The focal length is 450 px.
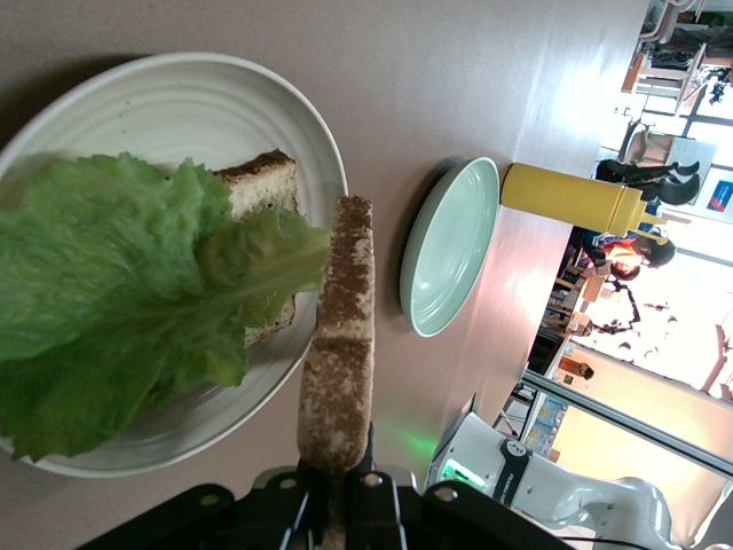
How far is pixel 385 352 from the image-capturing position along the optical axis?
0.476 meters

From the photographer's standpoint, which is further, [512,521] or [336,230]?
[336,230]

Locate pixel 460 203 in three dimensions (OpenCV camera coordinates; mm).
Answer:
(99, -84, 485)

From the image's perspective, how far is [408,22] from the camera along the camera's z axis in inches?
12.22

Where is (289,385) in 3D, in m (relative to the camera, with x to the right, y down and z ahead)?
(-0.063, 0.082, 0.343)

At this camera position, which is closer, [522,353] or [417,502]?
[417,502]

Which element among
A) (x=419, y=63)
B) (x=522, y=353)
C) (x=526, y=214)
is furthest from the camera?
(x=522, y=353)

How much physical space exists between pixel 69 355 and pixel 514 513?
0.153 m

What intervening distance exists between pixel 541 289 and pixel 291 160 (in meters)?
1.125

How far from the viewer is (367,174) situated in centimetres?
33.3

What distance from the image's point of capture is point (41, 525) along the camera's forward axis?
20.9 centimetres

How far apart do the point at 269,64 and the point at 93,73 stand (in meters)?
0.089

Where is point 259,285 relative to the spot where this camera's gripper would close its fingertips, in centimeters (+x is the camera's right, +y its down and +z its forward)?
(-4.2, -5.9, 4.6)

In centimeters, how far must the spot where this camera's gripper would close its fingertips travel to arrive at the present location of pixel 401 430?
47.8

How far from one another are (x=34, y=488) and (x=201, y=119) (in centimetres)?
18.3

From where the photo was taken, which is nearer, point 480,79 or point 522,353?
point 480,79

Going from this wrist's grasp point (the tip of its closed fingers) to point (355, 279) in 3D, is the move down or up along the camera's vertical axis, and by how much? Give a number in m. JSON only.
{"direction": "up", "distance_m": 0.063}

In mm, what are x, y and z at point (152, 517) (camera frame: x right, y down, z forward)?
(-50, 55, 102)

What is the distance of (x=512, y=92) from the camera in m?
0.524

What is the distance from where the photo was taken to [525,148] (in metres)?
0.640

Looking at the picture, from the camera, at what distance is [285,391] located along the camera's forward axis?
13.43 inches

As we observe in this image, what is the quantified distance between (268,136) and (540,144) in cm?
59.3

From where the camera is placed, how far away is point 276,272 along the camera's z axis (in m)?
0.216

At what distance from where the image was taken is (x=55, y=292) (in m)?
0.142

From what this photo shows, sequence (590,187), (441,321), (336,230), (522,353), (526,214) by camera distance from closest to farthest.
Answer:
(336,230)
(441,321)
(590,187)
(526,214)
(522,353)

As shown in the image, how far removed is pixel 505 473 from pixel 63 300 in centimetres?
82.0

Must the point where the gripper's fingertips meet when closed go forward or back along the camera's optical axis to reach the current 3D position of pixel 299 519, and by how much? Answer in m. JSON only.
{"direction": "back", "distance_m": 0.062}
